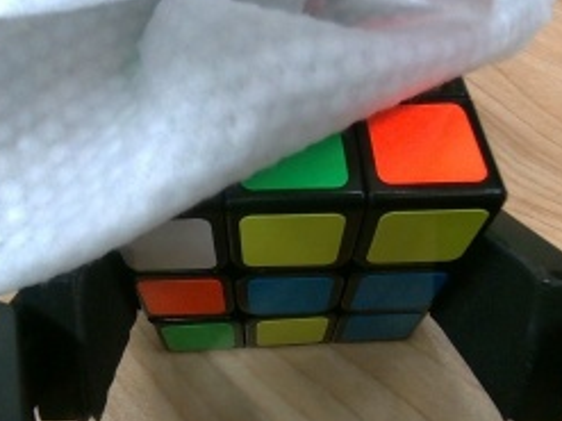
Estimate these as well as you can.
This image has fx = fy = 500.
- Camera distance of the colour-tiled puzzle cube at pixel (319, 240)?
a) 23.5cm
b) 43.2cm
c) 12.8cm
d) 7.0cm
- d)
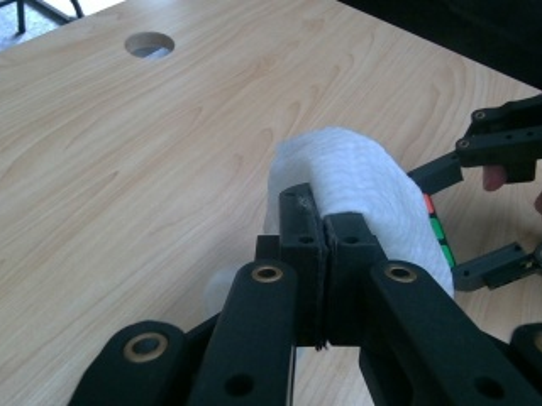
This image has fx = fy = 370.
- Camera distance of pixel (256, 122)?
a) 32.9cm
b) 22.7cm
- a)
